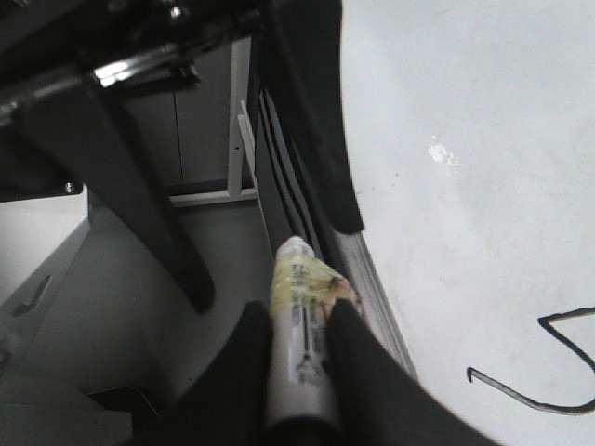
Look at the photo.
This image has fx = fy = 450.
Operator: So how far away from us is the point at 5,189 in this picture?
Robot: The photo places the point at 5,189 at a depth of 42.5 cm.
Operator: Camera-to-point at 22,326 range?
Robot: The estimated depth of the point at 22,326 from the camera is 46.8 cm.
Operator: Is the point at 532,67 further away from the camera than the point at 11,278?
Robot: No.
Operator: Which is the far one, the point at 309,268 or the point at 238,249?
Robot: Depth comparison of the point at 309,268 and the point at 238,249: the farther is the point at 238,249.
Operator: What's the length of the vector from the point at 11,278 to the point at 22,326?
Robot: In the real scene, the point at 11,278 and the point at 22,326 are separated by 7.1 cm, point to point.
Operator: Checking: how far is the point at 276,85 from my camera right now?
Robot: The point at 276,85 lies at roughly 15.2 cm from the camera.
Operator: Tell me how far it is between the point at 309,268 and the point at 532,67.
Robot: From the point at 309,268 to the point at 532,67 it is 23.5 cm.
